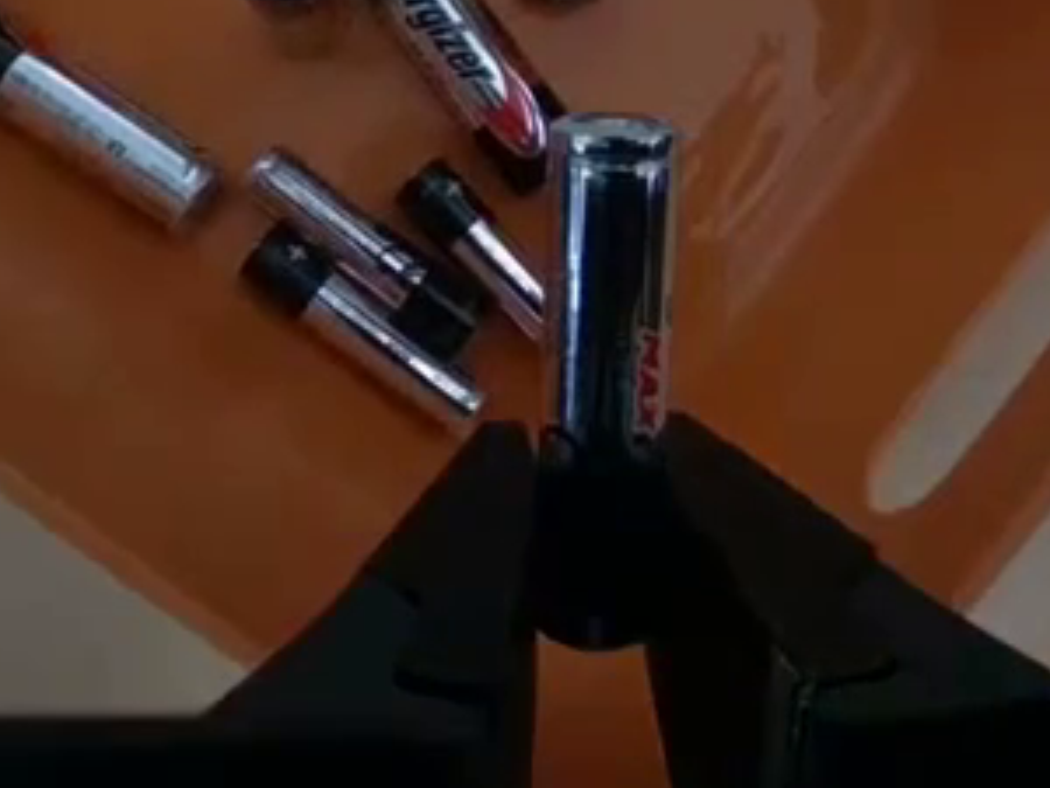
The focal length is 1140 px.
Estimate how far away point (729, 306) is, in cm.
18.2
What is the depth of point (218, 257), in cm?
18.1
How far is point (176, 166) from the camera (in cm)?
17.2
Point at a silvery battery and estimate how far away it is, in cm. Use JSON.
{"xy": [428, 5], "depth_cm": 16.9}
